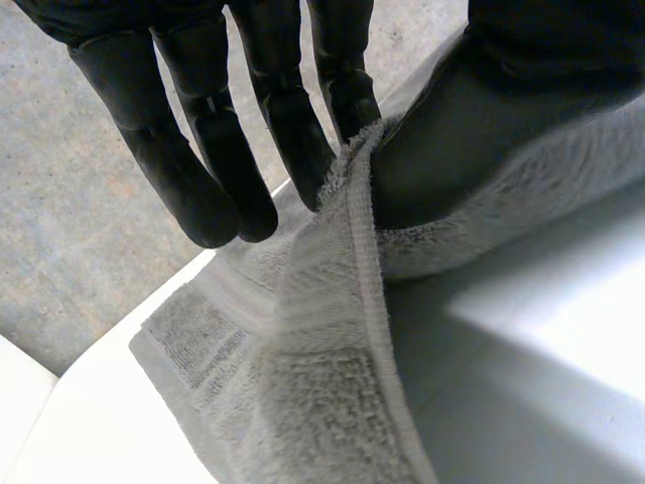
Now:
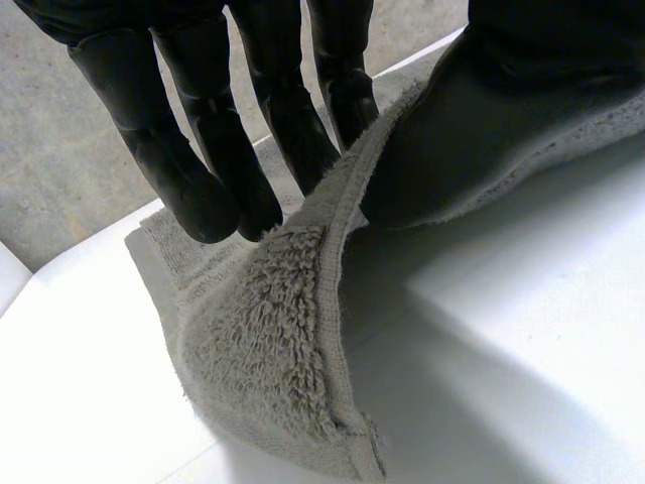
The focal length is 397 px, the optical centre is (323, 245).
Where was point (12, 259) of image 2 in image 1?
[37, 368]
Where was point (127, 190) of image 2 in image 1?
[139, 277]
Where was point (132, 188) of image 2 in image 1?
[143, 274]
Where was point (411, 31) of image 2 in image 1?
[386, 71]
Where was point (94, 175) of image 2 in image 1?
[105, 270]
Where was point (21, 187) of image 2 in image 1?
[38, 294]
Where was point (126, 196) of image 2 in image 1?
[139, 283]
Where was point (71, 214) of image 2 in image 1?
[88, 311]
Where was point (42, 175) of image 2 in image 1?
[56, 279]
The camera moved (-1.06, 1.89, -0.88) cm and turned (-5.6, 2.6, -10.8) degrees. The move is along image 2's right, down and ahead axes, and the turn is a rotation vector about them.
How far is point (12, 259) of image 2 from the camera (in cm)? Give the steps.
Match in image 1: (37, 368)
Lens distortion: small
Without the rotation = (37, 368) rotated by (5.6, -2.6, 10.8) degrees = (0, 273)
Disparity in y = 273 - 259 = 14 px
Pixels from centre = 273 - 245 = 28 px
Depth = (focal length * move down - pixels from centre * move ahead) / disparity = (397 * 1.89 - 28 * (-0.88)) / 14 = (750.33 - (-24.64)) / 14 = 774.97 / 14 = 55.4 cm
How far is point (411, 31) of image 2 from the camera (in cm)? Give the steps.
Match in image 1: (386, 71)
Lens distortion: small
Without the rotation = (386, 71) rotated by (5.6, -2.6, 10.8) degrees = (407, 39)
Disparity in y = 39 - 31 = 8 px, too small to triangulate
Estimated depth: about 68.7 cm
